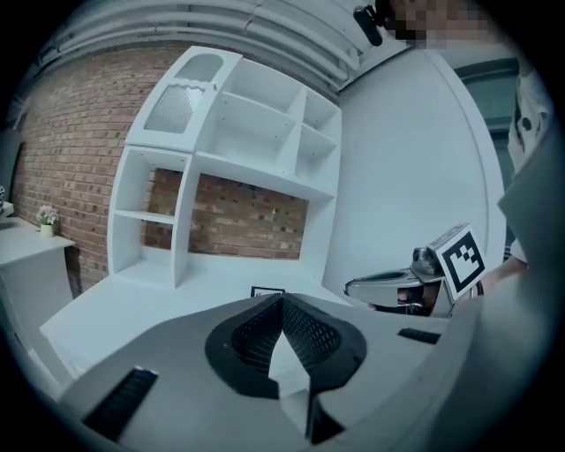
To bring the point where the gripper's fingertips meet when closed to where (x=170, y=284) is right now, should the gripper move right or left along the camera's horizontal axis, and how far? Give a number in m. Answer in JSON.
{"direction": "left", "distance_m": 0.426}

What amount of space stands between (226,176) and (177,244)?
415 mm

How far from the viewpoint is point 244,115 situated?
1.870 feet

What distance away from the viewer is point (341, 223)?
104.5cm

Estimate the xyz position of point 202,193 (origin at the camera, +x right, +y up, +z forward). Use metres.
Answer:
(-0.462, 0.178, 0.696)

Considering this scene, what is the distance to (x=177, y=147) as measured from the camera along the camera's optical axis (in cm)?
36.4

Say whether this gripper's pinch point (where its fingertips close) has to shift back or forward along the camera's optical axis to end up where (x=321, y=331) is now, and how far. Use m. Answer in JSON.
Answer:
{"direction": "back", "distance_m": 0.050}

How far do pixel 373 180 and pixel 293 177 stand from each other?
0.646 m

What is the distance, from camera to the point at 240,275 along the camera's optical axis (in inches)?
26.01

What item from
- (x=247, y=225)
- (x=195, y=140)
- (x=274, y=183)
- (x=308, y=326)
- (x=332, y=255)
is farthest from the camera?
(x=332, y=255)

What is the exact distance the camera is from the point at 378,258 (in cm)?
73.2

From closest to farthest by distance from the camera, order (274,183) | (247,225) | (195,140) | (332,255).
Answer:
1. (195,140)
2. (274,183)
3. (247,225)
4. (332,255)

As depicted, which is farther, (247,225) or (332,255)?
(332,255)

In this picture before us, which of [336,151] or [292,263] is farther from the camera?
[292,263]

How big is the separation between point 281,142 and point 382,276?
0.821m

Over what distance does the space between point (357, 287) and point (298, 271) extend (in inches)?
29.77

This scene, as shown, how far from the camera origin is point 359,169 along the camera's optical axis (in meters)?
0.927

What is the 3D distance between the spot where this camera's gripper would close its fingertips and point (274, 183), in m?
0.622

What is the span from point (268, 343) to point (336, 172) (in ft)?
2.691

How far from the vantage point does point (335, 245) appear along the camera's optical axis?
106.4 cm

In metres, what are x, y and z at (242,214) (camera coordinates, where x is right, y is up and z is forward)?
(-0.251, 0.059, 0.813)

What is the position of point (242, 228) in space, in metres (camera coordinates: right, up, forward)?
(-0.253, -0.024, 0.818)

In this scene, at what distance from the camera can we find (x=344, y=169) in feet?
3.484

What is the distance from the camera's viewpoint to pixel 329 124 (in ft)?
2.611

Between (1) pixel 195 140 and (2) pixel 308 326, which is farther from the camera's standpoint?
(1) pixel 195 140

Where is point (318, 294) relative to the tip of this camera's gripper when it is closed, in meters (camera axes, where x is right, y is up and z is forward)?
(0.166, -0.289, 0.489)

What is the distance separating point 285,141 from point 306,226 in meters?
0.554
